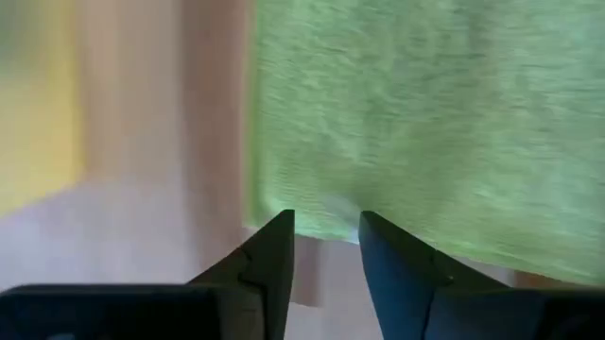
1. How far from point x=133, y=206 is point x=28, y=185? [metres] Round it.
roughly 0.05 m
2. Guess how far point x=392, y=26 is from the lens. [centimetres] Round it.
roughly 12 cm
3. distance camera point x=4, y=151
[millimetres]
roughly 155 mm
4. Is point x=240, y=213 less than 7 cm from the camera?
nope
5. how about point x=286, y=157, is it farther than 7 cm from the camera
yep
